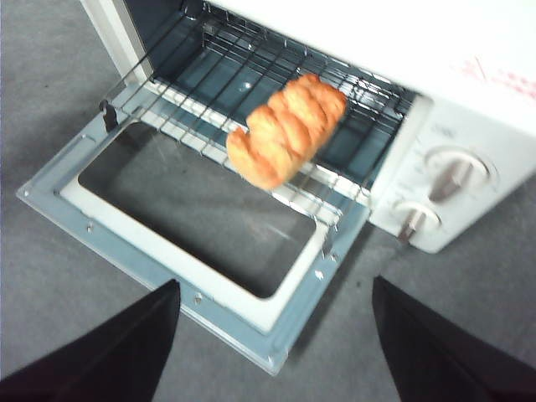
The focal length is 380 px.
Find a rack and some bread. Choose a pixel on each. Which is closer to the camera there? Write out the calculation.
Rack: pixel (228, 63), depth ~ 44.7 cm
Bread: pixel (296, 121), depth ~ 29.1 cm
Depths: 29.1 < 44.7
Closer to the camera: bread
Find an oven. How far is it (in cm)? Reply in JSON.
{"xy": [415, 162], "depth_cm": 24.9}
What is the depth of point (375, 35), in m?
0.213
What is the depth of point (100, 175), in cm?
41.6
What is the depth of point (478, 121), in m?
0.197
